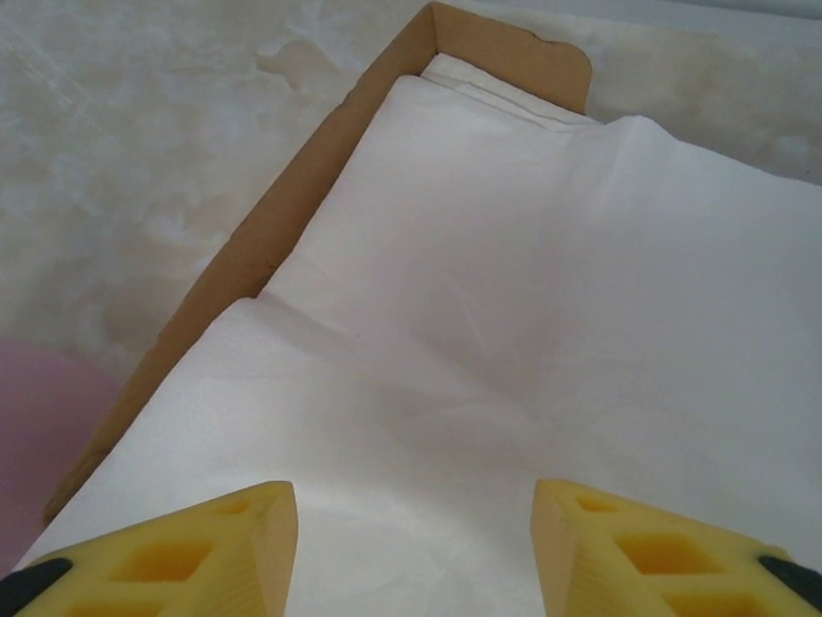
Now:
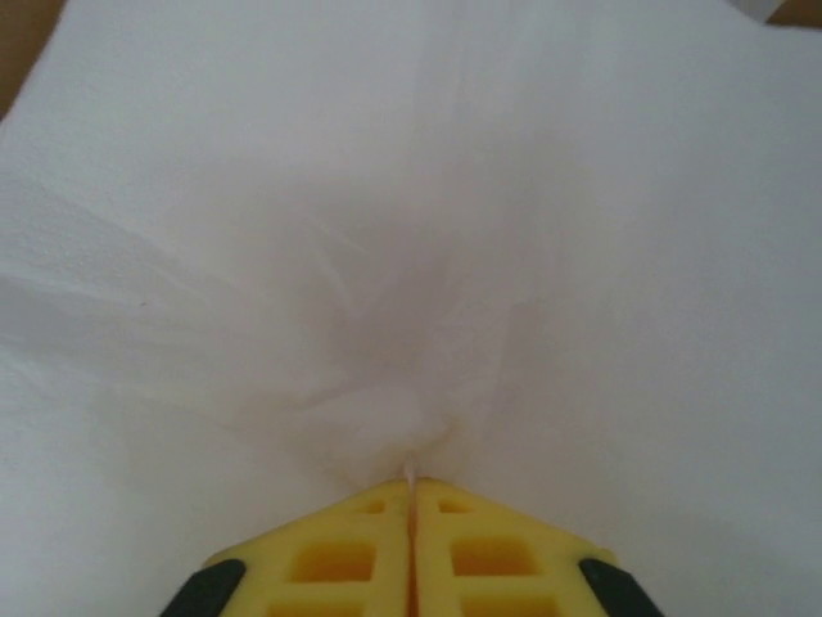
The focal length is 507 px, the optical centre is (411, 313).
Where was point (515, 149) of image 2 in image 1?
[628, 275]
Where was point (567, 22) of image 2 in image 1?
[664, 196]
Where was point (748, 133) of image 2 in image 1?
[797, 269]
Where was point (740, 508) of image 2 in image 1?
[796, 534]
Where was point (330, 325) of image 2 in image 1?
[503, 378]
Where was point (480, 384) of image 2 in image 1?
[601, 424]
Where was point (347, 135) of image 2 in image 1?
[517, 261]
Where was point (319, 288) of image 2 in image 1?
[497, 354]
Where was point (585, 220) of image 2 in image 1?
[675, 322]
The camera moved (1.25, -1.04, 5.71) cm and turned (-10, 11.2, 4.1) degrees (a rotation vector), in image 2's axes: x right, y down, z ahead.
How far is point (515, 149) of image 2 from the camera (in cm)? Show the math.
Same point in image 1: (628, 275)
Lens distortion: small
With the camera's turn undone = (628, 275) rotated by (10, -11.2, -4.1) degrees = (517, 177)
Parallax in y = 177 − 149 = 28 px
Pixels from centre = 177 − 313 = -136 px
Depth = (focal length × move down − pixels from centre × move ahead) ÷ parallax = (507 × (-1.04) − (-136) × 5.71) ÷ 28 = (-527.28 − (-776.56)) ÷ 28 = 249.28 ÷ 28 = 8.9 cm
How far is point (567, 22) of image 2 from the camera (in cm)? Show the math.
Same point in image 1: (664, 196)
Lens distortion: small
With the camera's turn undone = (664, 196) rotated by (10, -11.2, -4.1) degrees = (549, 96)
Parallax in y = 96 − 22 = 74 px
Pixels from centre = 96 − 313 = -217 px
Depth = (focal length × move down − pixels from centre × move ahead) ÷ parallax = (507 × (-1.04) − (-217) × 5.71) ÷ 74 = (-527.28 − (-1239.07)) ÷ 74 = 711.79 ÷ 74 = 9.6 cm
